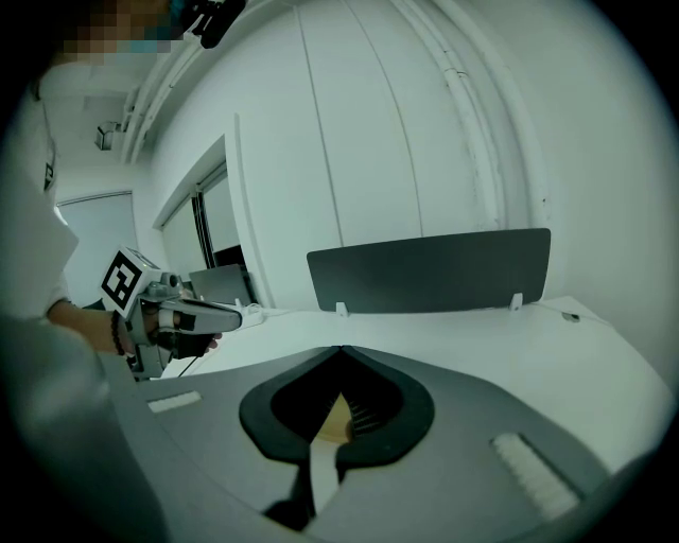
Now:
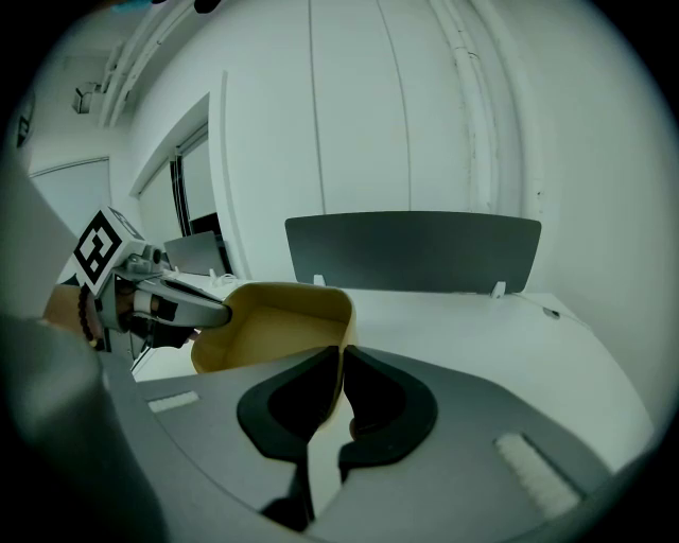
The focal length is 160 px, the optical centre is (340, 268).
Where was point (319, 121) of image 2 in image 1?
[330, 158]
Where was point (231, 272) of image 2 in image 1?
[257, 301]
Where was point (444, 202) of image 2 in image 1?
[454, 222]
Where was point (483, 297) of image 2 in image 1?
[501, 310]
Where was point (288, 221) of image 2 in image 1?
[309, 254]
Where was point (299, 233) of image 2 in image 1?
[321, 266]
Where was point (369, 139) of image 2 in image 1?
[377, 171]
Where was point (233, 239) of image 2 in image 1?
[258, 270]
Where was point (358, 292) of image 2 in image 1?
[380, 316]
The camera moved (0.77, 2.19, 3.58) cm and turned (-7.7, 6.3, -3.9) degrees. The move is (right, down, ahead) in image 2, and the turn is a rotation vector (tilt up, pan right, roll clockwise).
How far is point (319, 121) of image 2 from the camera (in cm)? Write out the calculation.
In image 1: (330, 158)
Lens distortion: too large to triangulate
Depth ≈ 44.5 cm
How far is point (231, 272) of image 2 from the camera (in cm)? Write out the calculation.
In image 1: (257, 301)
Lens distortion: too large to triangulate
Depth ≈ 77.5 cm
